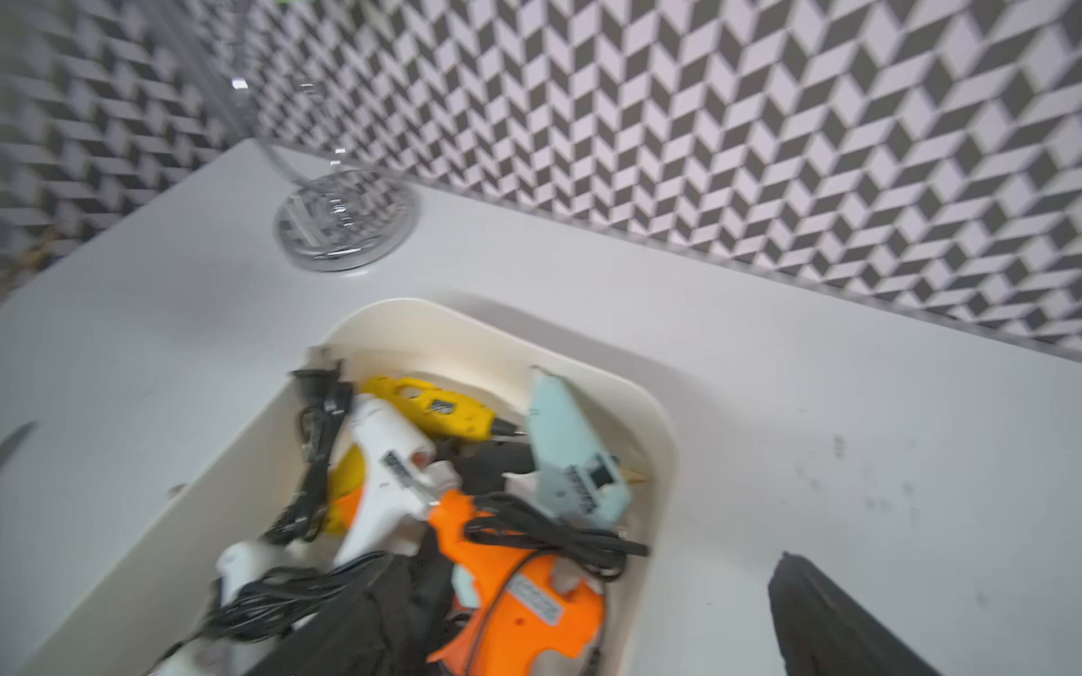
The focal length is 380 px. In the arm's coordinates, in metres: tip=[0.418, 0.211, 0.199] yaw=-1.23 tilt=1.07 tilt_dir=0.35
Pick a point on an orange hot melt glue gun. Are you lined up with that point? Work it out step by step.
Orange hot melt glue gun: at (527, 603)
Where the gripper would land if it went straight down: (565, 597)
Offset right in the image ≈ -0.018 m
Offset up in the image ≈ -0.002 m
Image right, in the arm's axes = (cos(yaw), sin(yaw)) = (cos(-1.23), sin(-1.23)) = (0.334, -0.942)
Image up, in the arm's axes = (-sin(yaw), cos(yaw)) = (0.942, 0.334)
Move = offset right × image right + offset up × image up = -0.018 × (0.334, -0.942) + (-0.002) × (0.942, 0.334) = (-0.008, 0.016) m
Target = tip + move = (0.418, 0.211) + (-0.008, 0.016) = (0.410, 0.227) m
Distance to move = √((-0.008)² + 0.016²) = 0.018 m
Lined up (within 0.02 m)? 0.018 < 0.02, so yes
